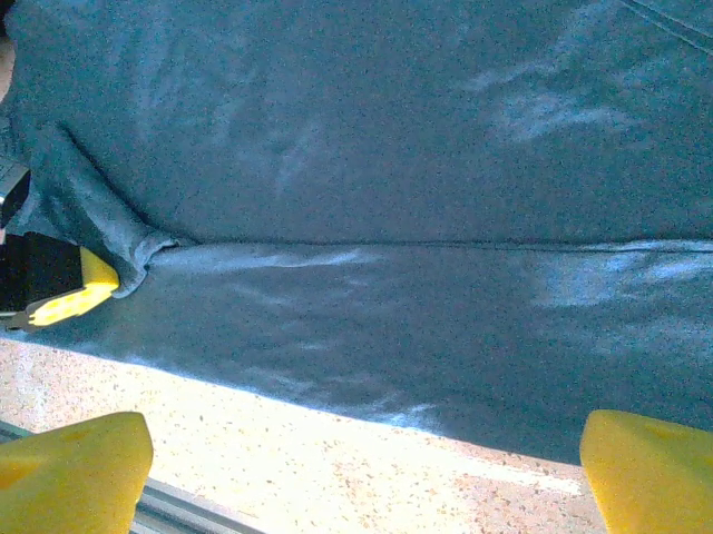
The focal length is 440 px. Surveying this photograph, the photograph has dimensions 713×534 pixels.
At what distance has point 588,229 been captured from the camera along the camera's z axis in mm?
220

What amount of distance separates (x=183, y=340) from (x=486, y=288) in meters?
0.232

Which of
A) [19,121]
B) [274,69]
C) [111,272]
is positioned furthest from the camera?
[19,121]

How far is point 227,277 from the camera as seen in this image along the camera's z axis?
31.7 centimetres

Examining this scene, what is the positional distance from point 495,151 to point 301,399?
0.649 feet

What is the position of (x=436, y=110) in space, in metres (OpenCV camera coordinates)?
(0.045, -0.093, 0.252)

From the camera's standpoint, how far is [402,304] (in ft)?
0.860

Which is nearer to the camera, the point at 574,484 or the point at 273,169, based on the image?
the point at 574,484

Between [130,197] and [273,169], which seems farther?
[130,197]

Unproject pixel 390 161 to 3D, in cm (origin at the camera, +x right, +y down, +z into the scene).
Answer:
(2.0, -6.6, 26.4)

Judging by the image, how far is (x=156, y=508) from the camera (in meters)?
0.359

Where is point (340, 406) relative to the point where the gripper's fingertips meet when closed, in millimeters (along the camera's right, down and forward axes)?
(-13, 52, 187)

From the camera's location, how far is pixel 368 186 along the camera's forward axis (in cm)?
27.0

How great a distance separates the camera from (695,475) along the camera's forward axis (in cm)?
6.3

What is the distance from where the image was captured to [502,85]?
0.236 m

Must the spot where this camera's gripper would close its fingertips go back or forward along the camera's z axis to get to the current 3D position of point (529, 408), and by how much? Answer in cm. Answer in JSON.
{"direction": "forward", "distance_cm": 14.0}

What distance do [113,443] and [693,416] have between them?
0.241 metres

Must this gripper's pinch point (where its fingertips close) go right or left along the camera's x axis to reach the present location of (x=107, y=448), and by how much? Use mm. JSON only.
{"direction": "left", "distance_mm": 48}

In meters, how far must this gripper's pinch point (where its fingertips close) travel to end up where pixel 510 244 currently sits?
0.171

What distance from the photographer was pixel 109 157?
368 millimetres

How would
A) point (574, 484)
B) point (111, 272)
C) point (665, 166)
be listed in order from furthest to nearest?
point (111, 272) > point (574, 484) > point (665, 166)

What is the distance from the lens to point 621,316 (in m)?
0.215

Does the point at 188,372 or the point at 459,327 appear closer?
the point at 459,327

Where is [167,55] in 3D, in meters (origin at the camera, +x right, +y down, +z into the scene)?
(-0.149, -0.170, 0.338)

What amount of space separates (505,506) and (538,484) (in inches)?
0.93

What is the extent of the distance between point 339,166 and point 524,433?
19.0 centimetres

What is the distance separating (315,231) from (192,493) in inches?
9.17
